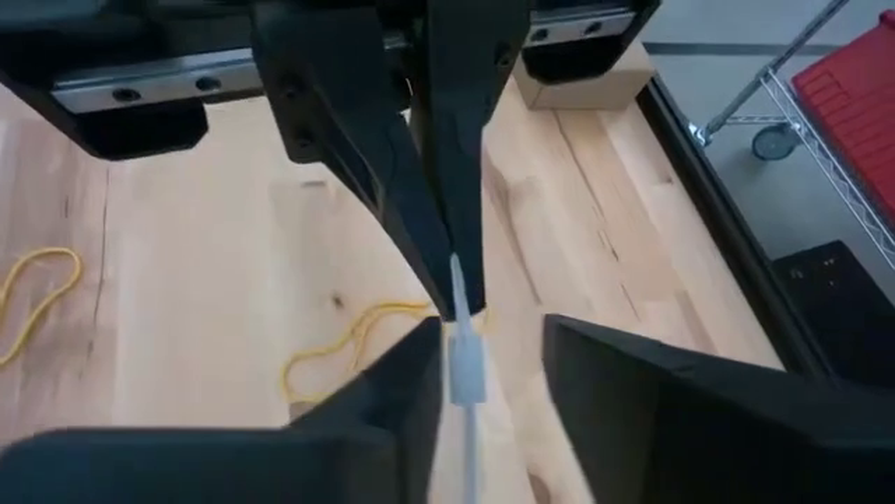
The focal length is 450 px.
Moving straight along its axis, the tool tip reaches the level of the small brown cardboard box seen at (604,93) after 34.8 cm.
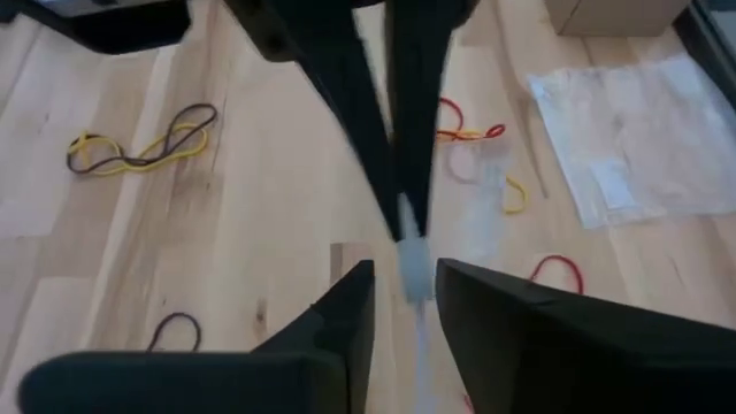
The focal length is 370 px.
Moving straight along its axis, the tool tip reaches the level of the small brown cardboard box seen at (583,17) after 31.1 cm.
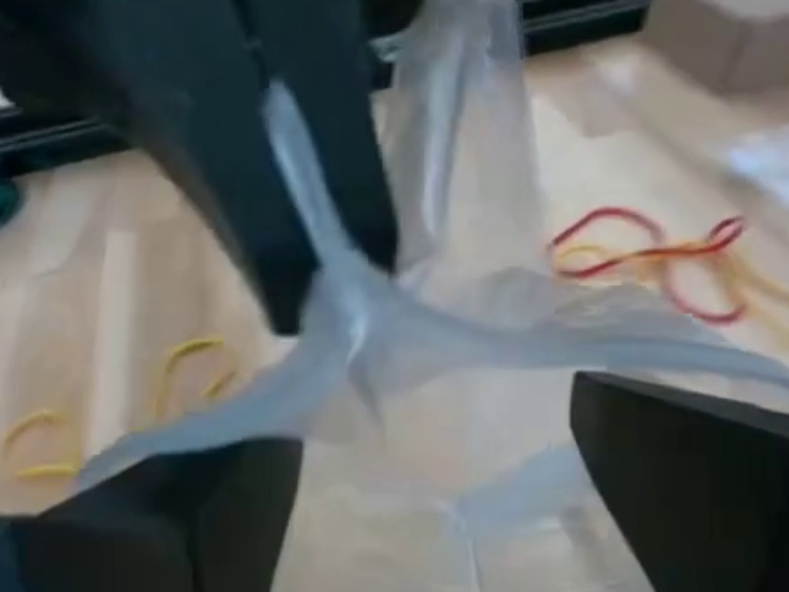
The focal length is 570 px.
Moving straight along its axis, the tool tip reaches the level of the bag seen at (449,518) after 7.5 cm.
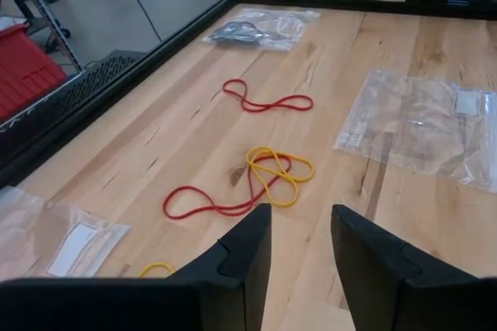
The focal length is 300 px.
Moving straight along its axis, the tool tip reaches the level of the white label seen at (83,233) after 13.5 cm.
